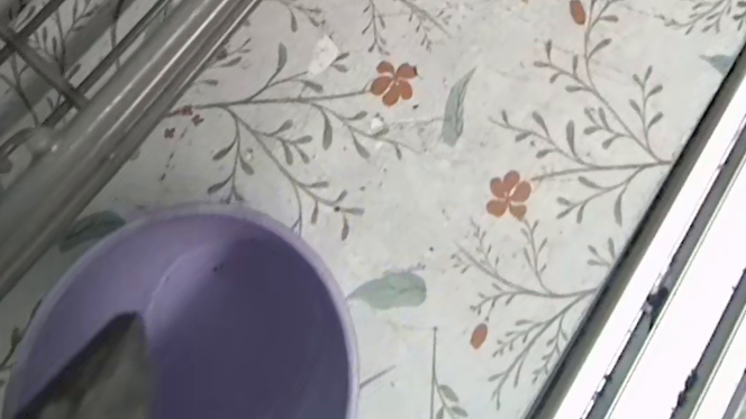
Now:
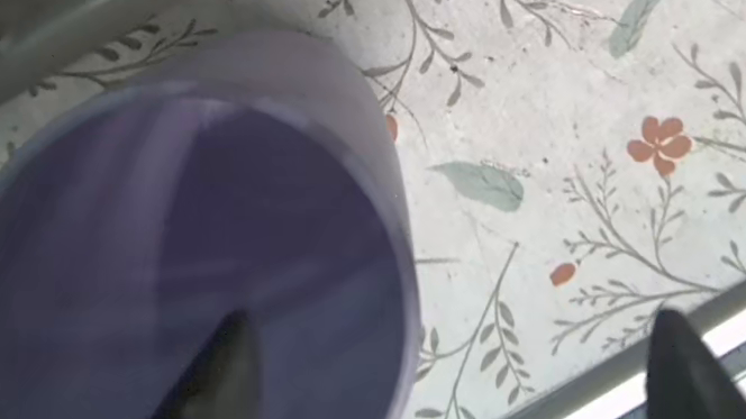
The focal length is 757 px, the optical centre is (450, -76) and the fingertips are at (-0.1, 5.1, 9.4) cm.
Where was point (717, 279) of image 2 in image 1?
[591, 280]
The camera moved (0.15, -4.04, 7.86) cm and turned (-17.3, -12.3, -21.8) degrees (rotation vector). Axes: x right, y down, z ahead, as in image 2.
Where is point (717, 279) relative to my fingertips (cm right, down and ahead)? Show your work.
In image 1: (591, 280)
Lens distortion: small
With the camera's turn undone = (591, 280) rotated by (17.3, 12.3, 21.8) degrees = (646, 97)
Shift in y = 97 - 279 = -182 px
Pixels from centre = 97 - (-76) = 173 px
Depth = (focal length * move down - pixels from centre * move ahead) / shift = (757 * (-4.04) - 173 * 7.86) / (-182) = (-3058.28 - 1359.78) / (-182) = -4418.06 / (-182) = 24.3 cm
Right of the camera ~ 8.6 cm
Down from the camera ~ 10.7 cm
Offset = (right, down, depth) - fingertips = (8.6, 10.7, 24.3) - (-0.1, 5.1, 9.4) = (8.7, 5.6, 14.9) cm
Between the fingers? no
